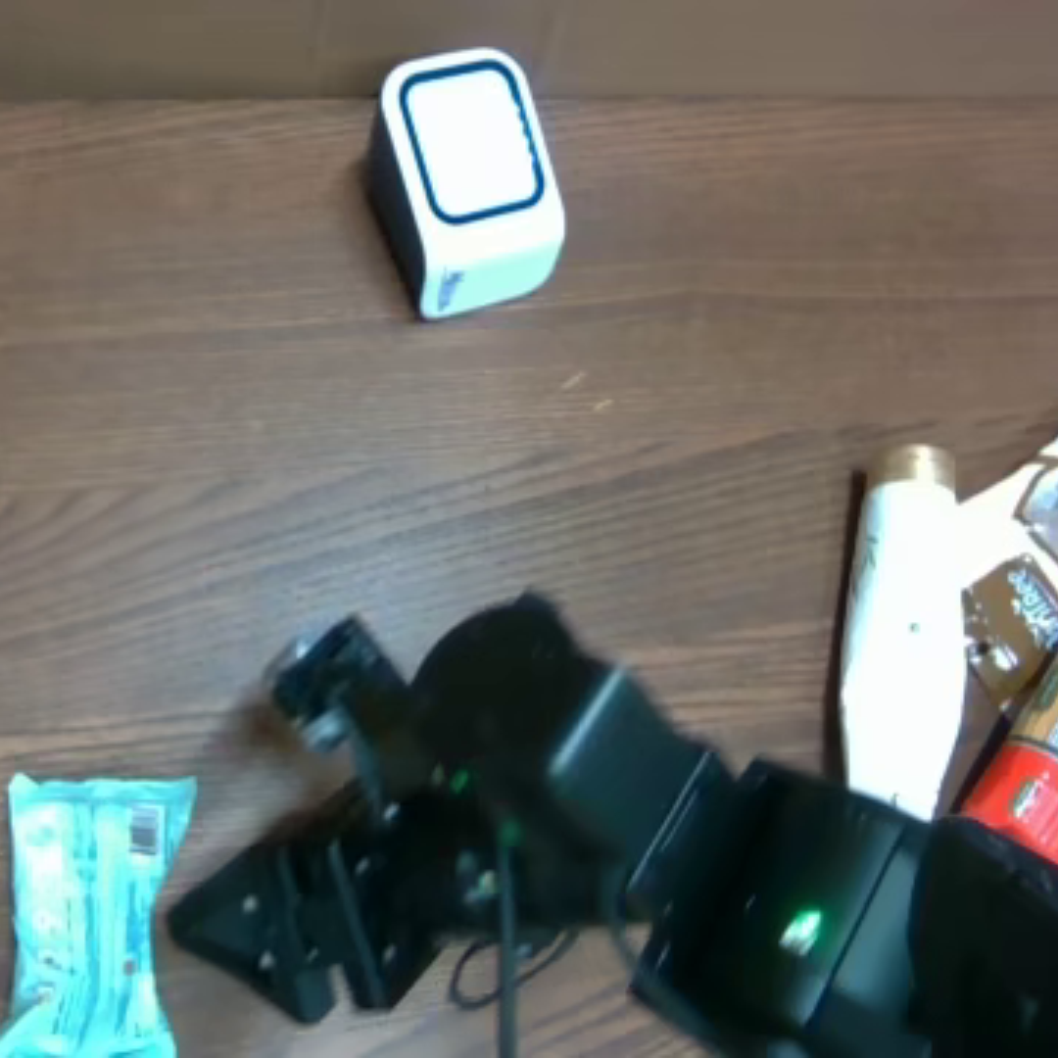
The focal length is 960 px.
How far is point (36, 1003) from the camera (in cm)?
41.3
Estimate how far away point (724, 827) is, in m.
0.28
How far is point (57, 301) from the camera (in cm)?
54.1
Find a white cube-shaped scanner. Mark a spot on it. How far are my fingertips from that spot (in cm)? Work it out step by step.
Where the fingertips would meet: at (386, 869), depth ≈ 9.5 cm
White cube-shaped scanner: at (465, 195), depth ≈ 52.7 cm
Ahead = object depth - fingertip depth = 52.7 - 9.5 = 43.2 cm
Right of the fingertips ≈ 4.0 cm
Down from the fingertips ≈ -22.0 cm
Distance = √(ahead² + right² + down²) = √(43.2² + 4.0² + (-22.0)²) = 48.6 cm
